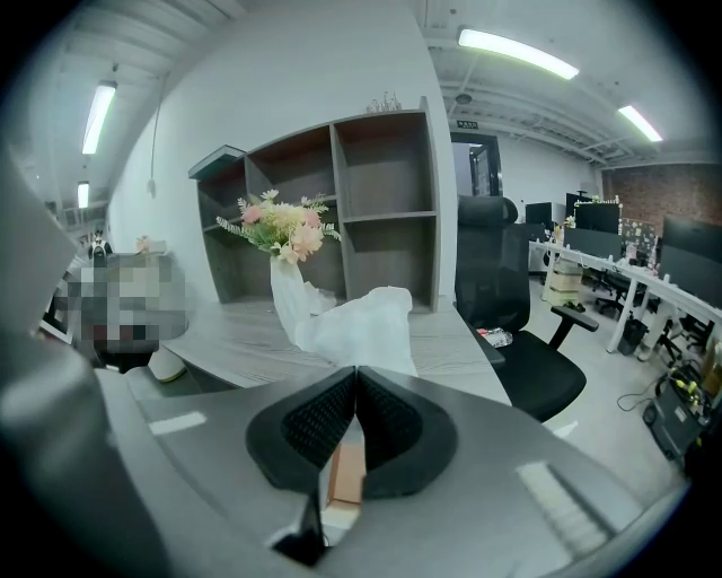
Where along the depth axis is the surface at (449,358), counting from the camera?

Approx. 291 millimeters.

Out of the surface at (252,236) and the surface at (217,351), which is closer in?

The surface at (252,236).

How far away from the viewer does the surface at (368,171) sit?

Approx. 493 millimeters.

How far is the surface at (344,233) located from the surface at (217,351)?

Approx. 464 millimeters.

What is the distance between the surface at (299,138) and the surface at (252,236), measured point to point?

Approx. 355 millimeters.

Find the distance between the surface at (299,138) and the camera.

Approx. 403 millimeters.

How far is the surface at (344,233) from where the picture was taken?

Approx. 458 millimeters.

